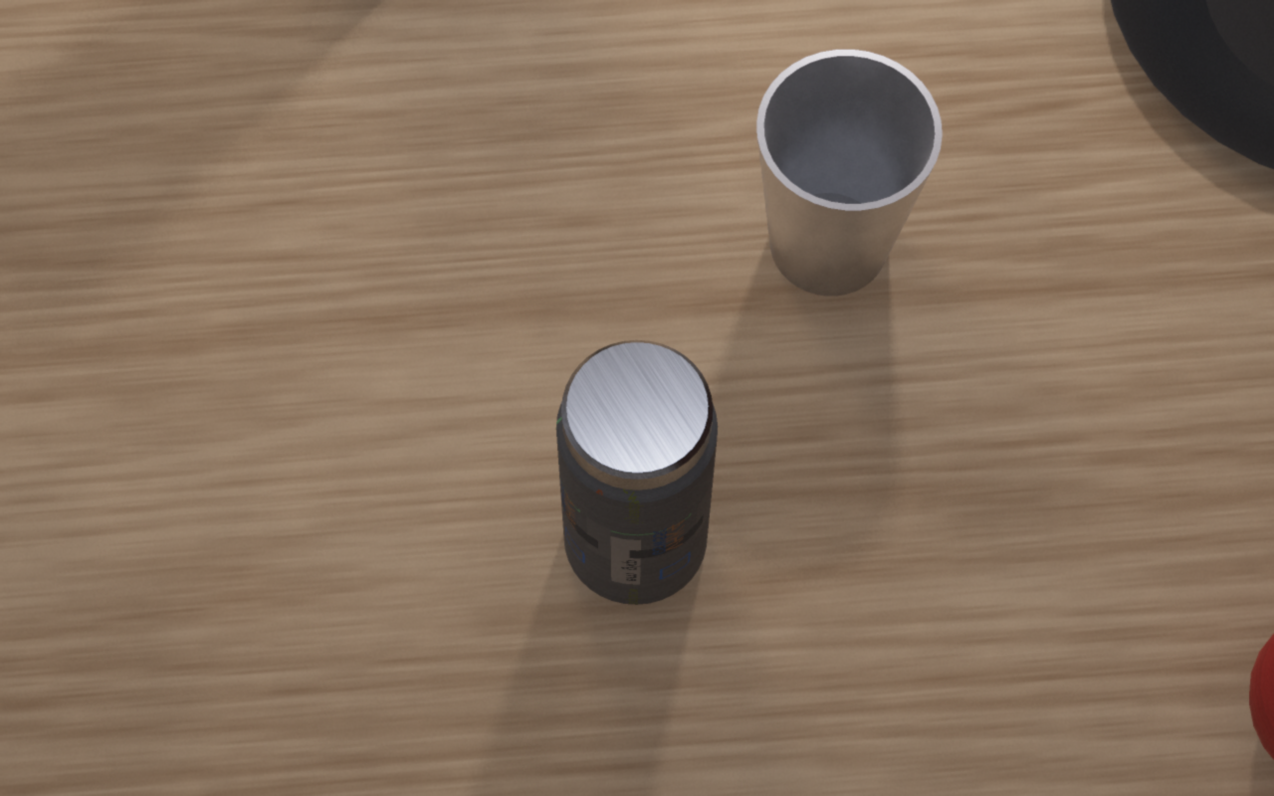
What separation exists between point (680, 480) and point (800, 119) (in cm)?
21.2

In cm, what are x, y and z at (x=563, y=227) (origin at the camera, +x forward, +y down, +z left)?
(104.2, -7.9, 3.4)

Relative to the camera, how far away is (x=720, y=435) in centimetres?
100.1

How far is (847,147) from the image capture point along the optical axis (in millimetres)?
1014

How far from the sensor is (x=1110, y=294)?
1.030 m

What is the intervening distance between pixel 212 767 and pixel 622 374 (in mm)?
252

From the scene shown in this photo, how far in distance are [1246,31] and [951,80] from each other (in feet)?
0.473

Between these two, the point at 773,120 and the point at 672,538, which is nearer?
the point at 672,538

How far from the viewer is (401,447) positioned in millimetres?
998

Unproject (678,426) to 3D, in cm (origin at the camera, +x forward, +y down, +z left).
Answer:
(84.3, 1.1, -1.5)

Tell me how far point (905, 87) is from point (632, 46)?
6.74 inches

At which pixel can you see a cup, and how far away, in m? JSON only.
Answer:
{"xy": [844, 156], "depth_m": 1.020}

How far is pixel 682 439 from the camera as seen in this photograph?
0.841m

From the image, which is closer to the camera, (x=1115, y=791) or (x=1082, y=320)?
(x=1115, y=791)

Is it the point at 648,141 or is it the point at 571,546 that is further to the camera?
the point at 648,141

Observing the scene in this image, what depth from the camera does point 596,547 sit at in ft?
2.987

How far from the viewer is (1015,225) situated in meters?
1.044

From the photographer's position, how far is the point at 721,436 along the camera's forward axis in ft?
3.283
